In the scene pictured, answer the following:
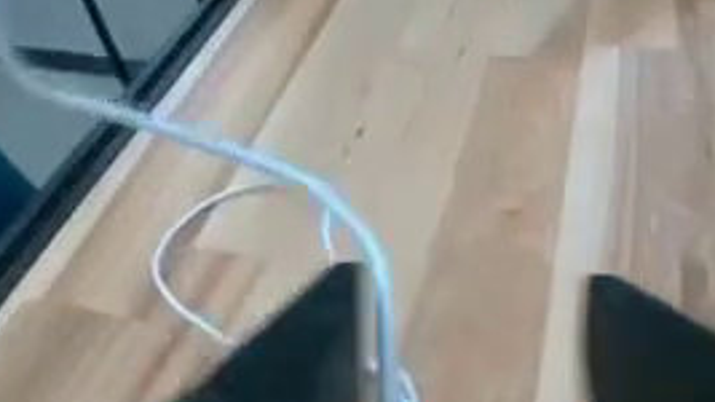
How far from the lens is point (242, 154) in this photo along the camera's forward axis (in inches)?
14.25

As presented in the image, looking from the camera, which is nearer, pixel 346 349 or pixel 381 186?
pixel 346 349

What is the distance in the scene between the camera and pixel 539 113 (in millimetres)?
372

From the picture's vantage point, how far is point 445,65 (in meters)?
0.41

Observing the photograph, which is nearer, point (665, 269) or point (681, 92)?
point (665, 269)

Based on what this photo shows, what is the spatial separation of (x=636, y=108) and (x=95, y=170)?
231 millimetres

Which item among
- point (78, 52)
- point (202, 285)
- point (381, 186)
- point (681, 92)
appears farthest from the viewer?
point (78, 52)

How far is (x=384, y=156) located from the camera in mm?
356

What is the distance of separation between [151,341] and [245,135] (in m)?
0.11

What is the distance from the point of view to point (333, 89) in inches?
15.53

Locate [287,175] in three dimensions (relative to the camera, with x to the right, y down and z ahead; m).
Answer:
(-0.027, -0.011, 0.350)

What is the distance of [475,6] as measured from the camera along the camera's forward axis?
445 mm

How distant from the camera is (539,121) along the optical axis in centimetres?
36.9

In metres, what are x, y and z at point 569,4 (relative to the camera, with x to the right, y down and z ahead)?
(0.111, -0.103, 0.443)

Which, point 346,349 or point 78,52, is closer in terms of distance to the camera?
point 346,349

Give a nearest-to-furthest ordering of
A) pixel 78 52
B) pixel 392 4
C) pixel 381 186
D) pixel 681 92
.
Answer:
1. pixel 381 186
2. pixel 681 92
3. pixel 392 4
4. pixel 78 52

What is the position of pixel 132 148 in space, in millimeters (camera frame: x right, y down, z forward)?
(-94, -22, 369)

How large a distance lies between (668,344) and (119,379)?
0.23m

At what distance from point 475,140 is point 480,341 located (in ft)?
0.35

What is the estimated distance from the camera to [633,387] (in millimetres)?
83

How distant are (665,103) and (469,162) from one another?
0.10m

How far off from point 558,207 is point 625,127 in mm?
61

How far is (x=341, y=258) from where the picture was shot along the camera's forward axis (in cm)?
31.5
